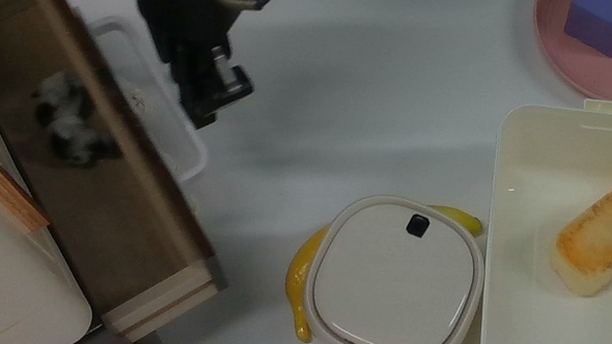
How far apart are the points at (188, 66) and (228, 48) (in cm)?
4.1
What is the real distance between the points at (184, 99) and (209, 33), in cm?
12.9
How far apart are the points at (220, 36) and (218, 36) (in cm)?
0.2
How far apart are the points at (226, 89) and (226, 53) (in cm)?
2.7
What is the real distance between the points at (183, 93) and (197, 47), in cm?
9.9
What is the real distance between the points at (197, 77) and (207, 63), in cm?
4.1
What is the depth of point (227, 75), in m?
0.662
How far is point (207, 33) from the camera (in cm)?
64.0
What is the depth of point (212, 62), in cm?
65.8
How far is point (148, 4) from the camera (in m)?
0.624
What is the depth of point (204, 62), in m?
0.662
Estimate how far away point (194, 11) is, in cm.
62.0
